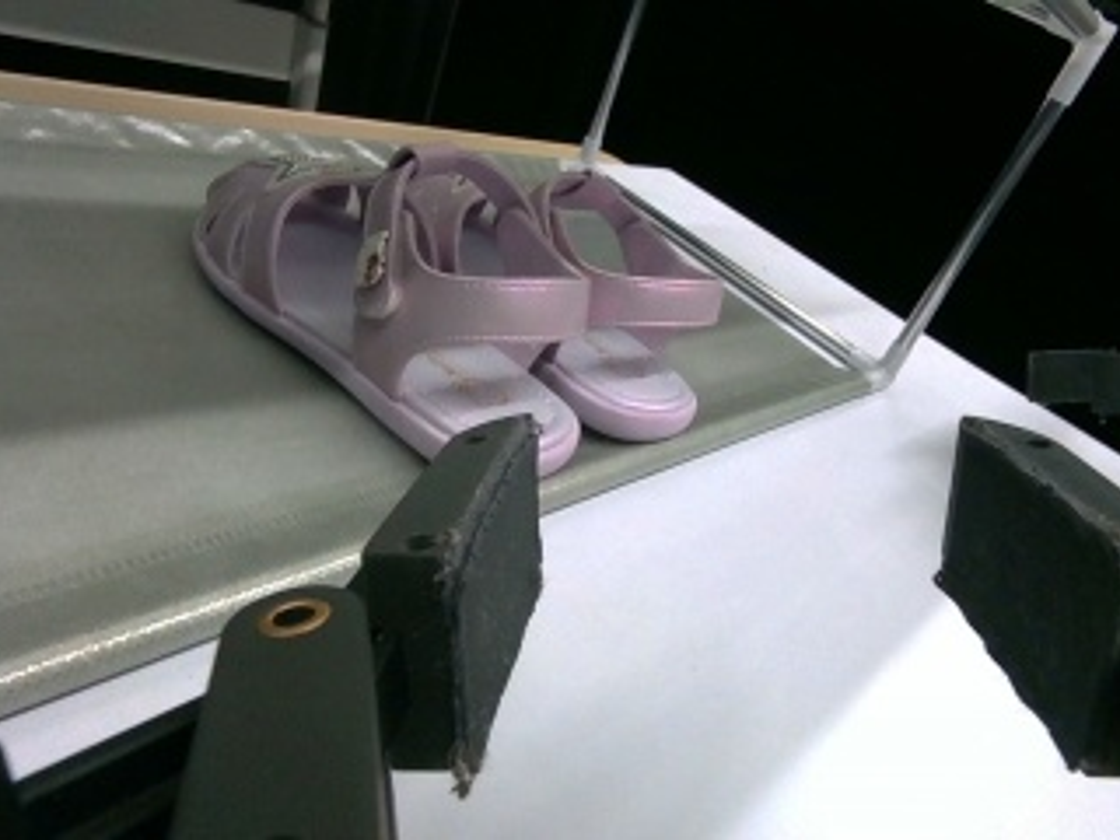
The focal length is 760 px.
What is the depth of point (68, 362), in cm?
20.4
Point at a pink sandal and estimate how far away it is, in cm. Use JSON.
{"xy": [425, 292], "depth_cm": 20.1}
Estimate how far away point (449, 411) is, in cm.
22.1
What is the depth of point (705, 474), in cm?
28.5
